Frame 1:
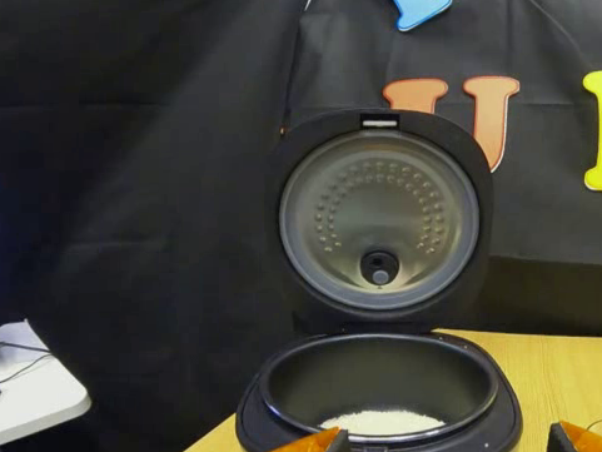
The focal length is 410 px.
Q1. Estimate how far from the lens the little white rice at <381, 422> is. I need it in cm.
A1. 32.3 cm.

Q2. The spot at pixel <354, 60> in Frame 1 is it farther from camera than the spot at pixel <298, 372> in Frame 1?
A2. Yes.

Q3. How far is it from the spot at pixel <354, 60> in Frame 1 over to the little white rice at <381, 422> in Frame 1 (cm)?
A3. 90.9 cm.

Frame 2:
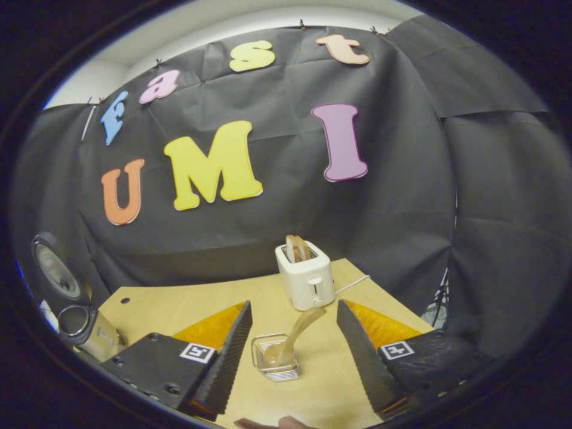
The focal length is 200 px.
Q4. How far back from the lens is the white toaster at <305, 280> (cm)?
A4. 45.3 cm.

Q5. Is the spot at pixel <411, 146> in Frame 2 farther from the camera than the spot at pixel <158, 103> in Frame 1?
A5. No.

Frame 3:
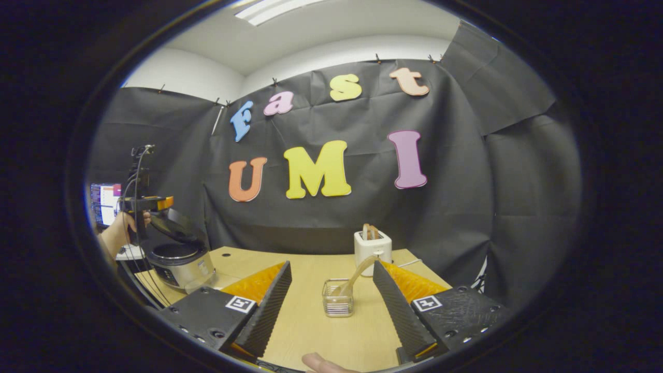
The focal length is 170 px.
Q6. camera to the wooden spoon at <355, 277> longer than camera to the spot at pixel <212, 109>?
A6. No.

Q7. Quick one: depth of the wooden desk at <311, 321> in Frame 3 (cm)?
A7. 32.2 cm.

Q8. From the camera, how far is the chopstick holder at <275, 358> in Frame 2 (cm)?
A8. 23.9 cm.

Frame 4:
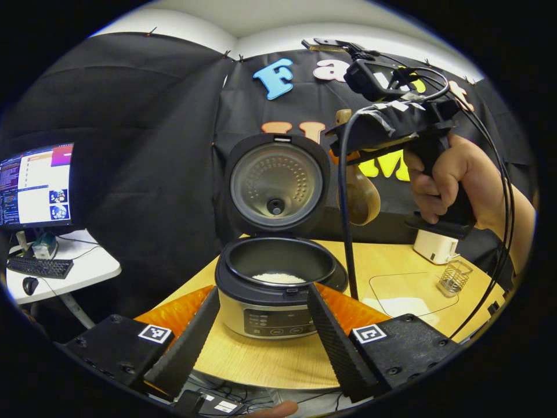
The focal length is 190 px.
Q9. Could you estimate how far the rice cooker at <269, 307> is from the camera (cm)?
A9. 18.4 cm.

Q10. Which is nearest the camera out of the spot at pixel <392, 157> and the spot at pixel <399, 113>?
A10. The spot at pixel <399, 113>.

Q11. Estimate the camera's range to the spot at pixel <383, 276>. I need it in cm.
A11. 45.3 cm.

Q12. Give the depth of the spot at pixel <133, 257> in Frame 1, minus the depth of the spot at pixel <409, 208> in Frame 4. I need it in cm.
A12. 21.0 cm.

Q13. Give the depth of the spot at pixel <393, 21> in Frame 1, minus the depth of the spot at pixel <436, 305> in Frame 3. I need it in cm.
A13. 81.6 cm.

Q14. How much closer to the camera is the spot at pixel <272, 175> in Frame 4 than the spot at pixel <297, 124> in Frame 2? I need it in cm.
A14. 24.6 cm.

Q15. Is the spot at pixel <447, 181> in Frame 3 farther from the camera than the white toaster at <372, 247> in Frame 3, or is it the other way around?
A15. The spot at pixel <447, 181> in Frame 3.

